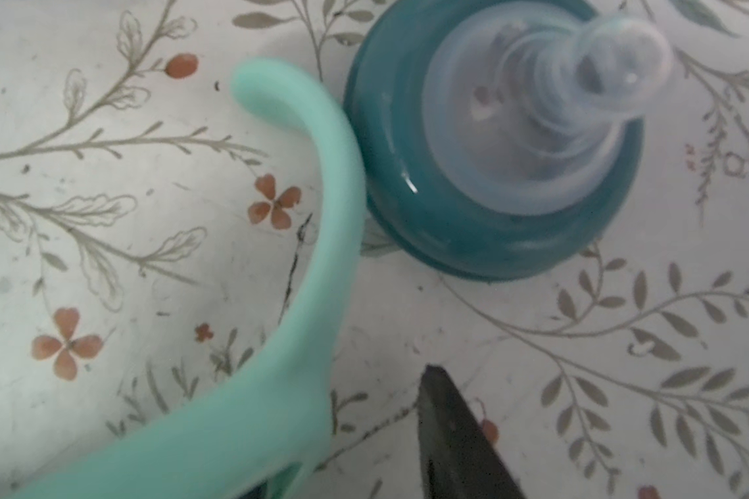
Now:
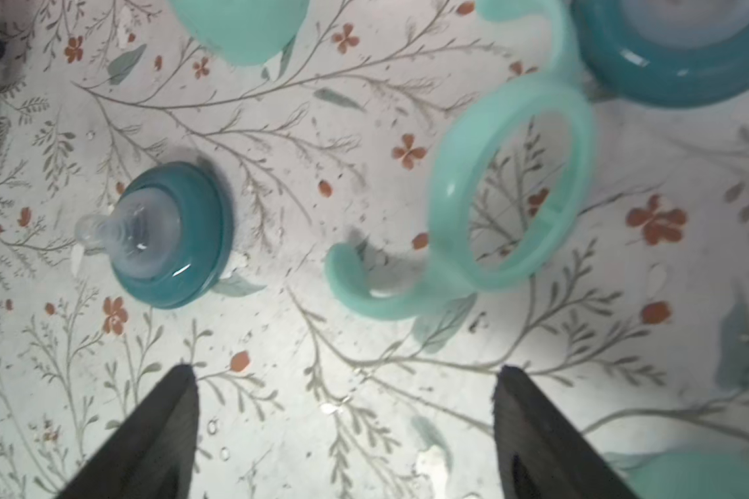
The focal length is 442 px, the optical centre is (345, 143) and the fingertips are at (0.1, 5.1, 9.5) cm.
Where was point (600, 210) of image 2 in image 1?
[388, 432]
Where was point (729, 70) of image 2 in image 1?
[557, 243]
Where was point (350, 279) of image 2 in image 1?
out of view
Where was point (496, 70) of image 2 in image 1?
[234, 188]
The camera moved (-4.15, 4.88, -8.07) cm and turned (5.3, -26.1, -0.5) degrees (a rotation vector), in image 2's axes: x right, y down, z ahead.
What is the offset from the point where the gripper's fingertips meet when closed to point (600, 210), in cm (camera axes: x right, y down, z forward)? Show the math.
Same point in image 1: (388, 432)
Lens distortion: small
Without the rotation = (388, 432) rotated by (-5.3, 26.1, 0.5) degrees = (627, 555)
Disparity in y = 555 - 210 = 345 px
Pixels from centre = 555 - 143 = 412 px
Depth = (focal length * move down - pixels from centre * move ahead) / disparity = (442 * 4.88 - 412 * (-8.07)) / 345 = (2156.96 - (-3324.84)) / 345 = 5481.8 / 345 = 15.9 cm
Right of the camera = (x - centre x) * depth / focal length = (600 - 345) * 15.9 / 442 = 9.2 cm
Down from the camera = (y - centre y) * depth / focal length = (210 - 143) * 15.9 / 442 = 2.4 cm
Offset = (right, down, depth) - fingertips = (9.2, 2.4, 15.9) - (0.1, 5.1, 9.5) = (9.1, -2.7, 6.4) cm
Between the fingers? no
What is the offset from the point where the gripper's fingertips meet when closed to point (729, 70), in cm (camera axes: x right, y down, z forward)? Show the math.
Same point in image 1: (557, 243)
Lens distortion: small
Without the rotation = (557, 243) rotated by (-5.3, 26.1, 0.5) degrees = (920, 350)
Disparity in y = 350 - 70 = 280 px
Pixels from centre = 350 - 143 = 207 px
Depth = (focal length * move down - pixels from centre * move ahead) / disparity = (442 * 4.88 - 207 * (-8.07)) / 280 = (2156.96 - (-1670.49)) / 280 = 3827.45 / 280 = 13.7 cm
Right of the camera ≈ 11.9 cm
Down from the camera ≈ -2.1 cm
Offset = (right, down, depth) - fingertips = (11.9, -2.1, 13.7) - (0.1, 5.1, 9.5) = (11.8, -7.2, 4.2) cm
Between the fingers? no
